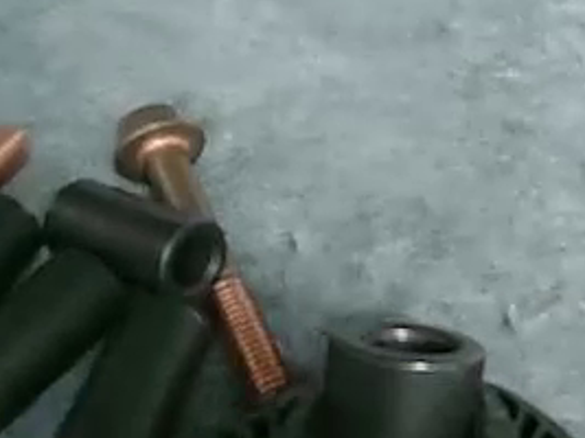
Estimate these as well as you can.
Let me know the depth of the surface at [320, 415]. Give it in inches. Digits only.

4.8

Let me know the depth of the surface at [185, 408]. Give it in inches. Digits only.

7.5

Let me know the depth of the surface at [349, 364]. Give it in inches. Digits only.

4.6

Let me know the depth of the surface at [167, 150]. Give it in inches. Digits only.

8.9

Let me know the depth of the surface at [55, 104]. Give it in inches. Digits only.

9.6

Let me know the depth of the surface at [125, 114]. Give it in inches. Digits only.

9.6

